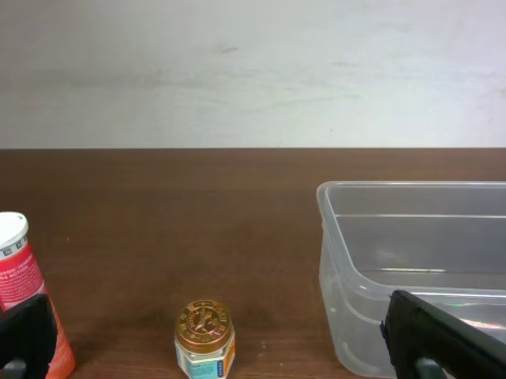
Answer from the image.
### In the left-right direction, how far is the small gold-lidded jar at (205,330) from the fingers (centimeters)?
1.2 centimeters to the left.

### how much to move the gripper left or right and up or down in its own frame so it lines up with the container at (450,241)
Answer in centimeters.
21.1 centimeters to the right, 10.9 centimeters down.

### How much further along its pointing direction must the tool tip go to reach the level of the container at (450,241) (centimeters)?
19.2 centimeters.

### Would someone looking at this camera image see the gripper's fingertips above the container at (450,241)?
No.

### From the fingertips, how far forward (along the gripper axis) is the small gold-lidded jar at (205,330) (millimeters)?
100 millimeters.

